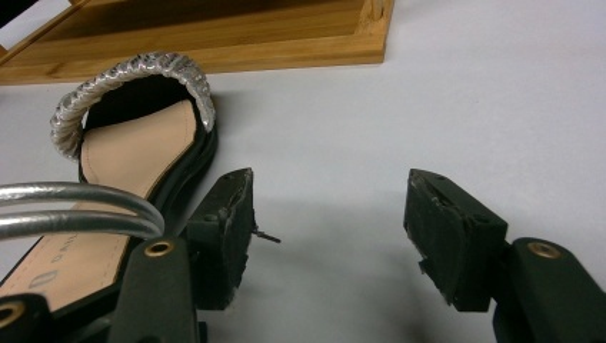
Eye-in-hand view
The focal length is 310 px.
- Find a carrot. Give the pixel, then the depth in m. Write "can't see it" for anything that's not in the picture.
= can't see it
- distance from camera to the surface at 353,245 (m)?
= 0.124
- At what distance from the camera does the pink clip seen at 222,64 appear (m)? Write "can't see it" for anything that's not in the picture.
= can't see it
